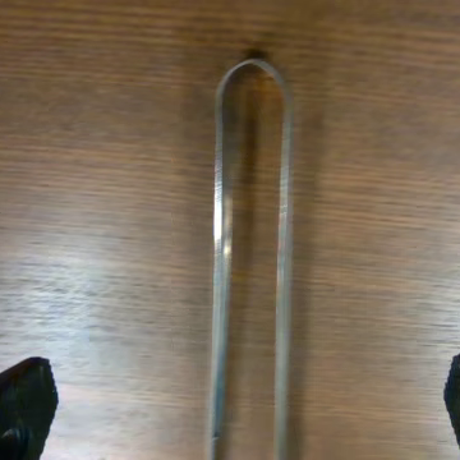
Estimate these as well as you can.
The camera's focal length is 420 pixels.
pre-approach end effector alignment for the thin silver metal utensil: 9 millimetres left / 34 millimetres up.
fingertips to the thin silver metal utensil along approach axis: 72 millimetres.
